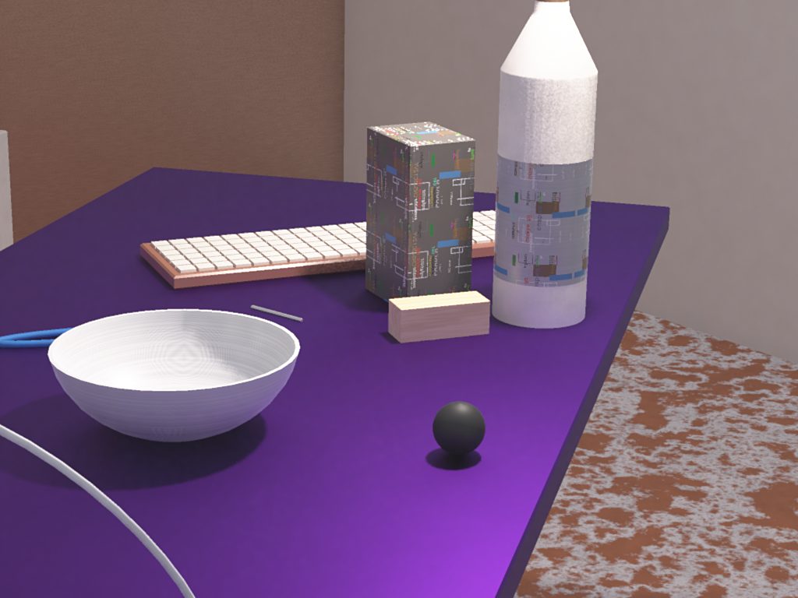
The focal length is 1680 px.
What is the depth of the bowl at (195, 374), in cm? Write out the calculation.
True span ≈ 17.3 cm
Endpoints: (59, 380), (292, 370)
Apparent span = √((292 - 59)² + (380 - 370)²) = 233 px
Depth = focal length · true span / apparent span = 1680 · 17.3 / 233 = 124.7 cm
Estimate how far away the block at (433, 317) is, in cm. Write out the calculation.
True span ≈ 9.2 cm
Endpoints: (389, 321), (489, 312)
Apparent span = √((489 - 389)² + (321 - 312)²) = 100 px
Depth = focal length · true span / apparent span = 1680 · 9.2 / 100 = 154.6 cm
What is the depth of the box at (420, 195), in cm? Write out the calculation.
True span ≈ 16.9 cm
Endpoints: (419, 296), (421, 122)
Apparent span = √((421 - 419)² + (296 - 122)²) = 174 px
Depth = focal length · true span / apparent span = 1680 · 16.9 / 174 = 163.2 cm
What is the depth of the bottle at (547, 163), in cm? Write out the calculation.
True span ≈ 8.6 cm
Endpoints: (497, 161), (592, 165)
Apparent span = √((592 - 497)² + (165 - 161)²) = 95 px
Depth = focal length · true span / apparent span = 1680 · 8.6 / 95 = 152.1 cm
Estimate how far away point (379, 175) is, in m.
1.597
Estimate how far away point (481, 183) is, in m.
4.881
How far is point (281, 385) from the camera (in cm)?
127.1
